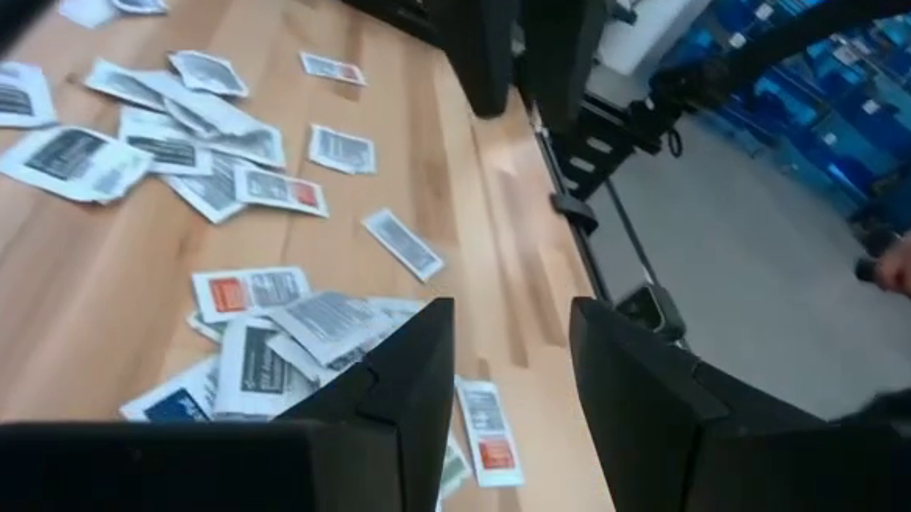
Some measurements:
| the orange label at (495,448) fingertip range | 0.21 m. |
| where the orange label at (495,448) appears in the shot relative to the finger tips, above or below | Below. |
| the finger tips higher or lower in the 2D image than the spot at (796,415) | Higher. |
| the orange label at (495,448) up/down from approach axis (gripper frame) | 0.16 m down. |
